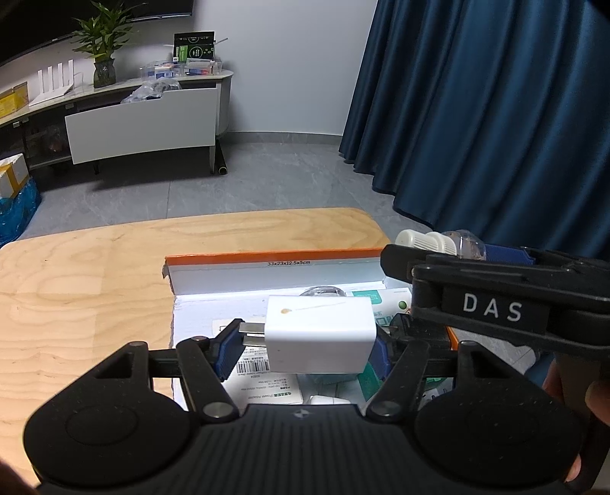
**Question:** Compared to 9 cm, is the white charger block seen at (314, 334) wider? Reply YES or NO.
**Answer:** NO

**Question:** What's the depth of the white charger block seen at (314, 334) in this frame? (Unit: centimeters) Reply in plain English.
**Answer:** The white charger block seen at (314, 334) is at a depth of 11.0 cm.

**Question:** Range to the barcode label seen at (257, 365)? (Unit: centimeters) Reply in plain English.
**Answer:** The depth of the barcode label seen at (257, 365) is 17.5 cm.

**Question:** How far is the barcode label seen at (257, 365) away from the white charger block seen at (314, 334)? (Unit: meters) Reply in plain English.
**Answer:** The direct distance between the barcode label seen at (257, 365) and the white charger block seen at (314, 334) works out to 0.083 m.

